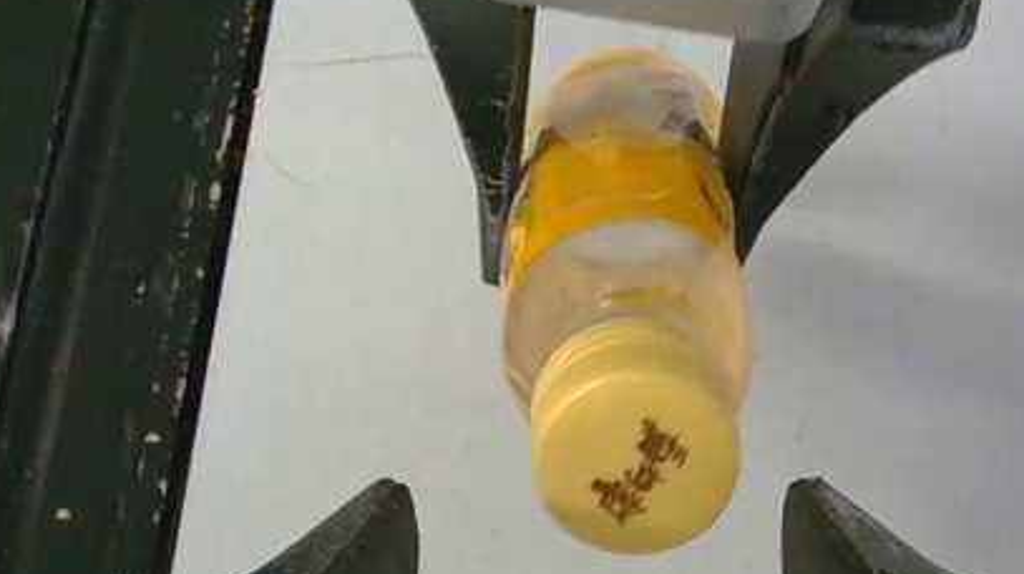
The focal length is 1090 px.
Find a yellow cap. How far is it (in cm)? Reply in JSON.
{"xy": [632, 393], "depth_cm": 14.7}
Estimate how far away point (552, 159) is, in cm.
21.9
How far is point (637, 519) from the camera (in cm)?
15.4
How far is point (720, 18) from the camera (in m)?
0.121
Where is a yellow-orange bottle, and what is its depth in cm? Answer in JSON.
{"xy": [625, 298], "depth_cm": 16.8}
